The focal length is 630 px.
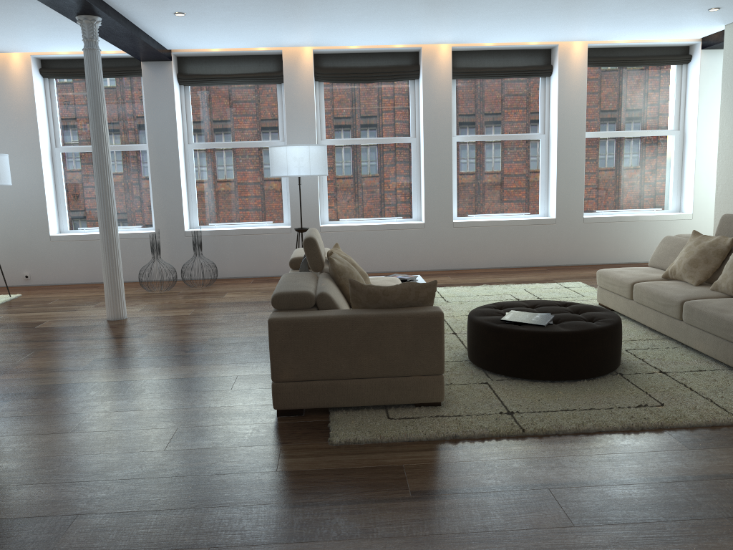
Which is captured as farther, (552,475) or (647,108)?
(647,108)

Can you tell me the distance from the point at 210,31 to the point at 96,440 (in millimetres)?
5202

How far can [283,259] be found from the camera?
344 inches

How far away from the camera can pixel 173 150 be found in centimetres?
844

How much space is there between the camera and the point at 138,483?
2911 millimetres

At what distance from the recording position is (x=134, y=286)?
8.36m

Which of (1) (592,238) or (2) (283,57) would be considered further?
(1) (592,238)

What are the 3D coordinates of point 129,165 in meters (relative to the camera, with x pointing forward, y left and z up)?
(8.76, 3.28, 1.51)

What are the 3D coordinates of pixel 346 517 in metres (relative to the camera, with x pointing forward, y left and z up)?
(2.57, 0.08, -0.98)

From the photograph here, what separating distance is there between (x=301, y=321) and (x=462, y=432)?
107 centimetres

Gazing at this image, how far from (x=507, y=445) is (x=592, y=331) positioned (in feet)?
3.97

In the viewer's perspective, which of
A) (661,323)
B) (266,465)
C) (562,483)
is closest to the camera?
(562,483)

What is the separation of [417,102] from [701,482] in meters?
6.95

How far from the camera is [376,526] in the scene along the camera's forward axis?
2.50 metres

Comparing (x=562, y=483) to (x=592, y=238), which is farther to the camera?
(x=592, y=238)

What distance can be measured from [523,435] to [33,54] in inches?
313

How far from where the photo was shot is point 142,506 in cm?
271

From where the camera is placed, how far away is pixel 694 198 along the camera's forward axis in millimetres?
8923

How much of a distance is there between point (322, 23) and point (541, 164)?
3857 millimetres

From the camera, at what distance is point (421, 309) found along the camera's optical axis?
366 centimetres

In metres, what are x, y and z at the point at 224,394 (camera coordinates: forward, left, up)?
(4.07, 0.91, -0.77)

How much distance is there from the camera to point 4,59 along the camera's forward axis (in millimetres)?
8152

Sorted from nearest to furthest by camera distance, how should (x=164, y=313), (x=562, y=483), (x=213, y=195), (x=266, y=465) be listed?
1. (x=562, y=483)
2. (x=266, y=465)
3. (x=164, y=313)
4. (x=213, y=195)
